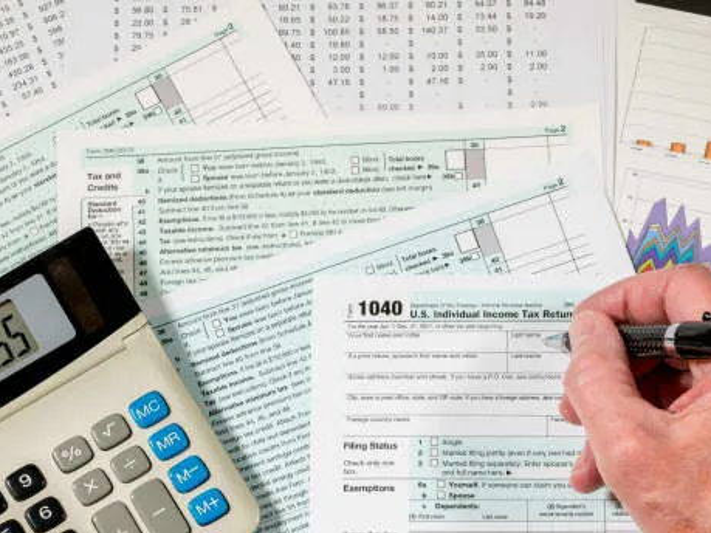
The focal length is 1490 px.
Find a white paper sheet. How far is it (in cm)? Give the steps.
Position in the image: (288, 182)
Edge pixels: (61, 219), (595, 135)
Apparent size = √((595 − 61)² + (219 − 135)²) = 541 px
Physical size ≈ 21.8 cm
Depth = focal length × physical size / apparent size = 1490 × 21.8 / 541 = 60.0 cm
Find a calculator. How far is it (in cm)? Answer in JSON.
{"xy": [19, 448], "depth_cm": 56.1}
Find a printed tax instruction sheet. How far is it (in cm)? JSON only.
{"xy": [273, 357], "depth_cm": 59.4}
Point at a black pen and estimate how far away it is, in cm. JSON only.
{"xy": [697, 338], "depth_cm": 49.9}
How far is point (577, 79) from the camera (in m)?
0.60
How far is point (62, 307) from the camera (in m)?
0.57
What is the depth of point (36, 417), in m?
0.56
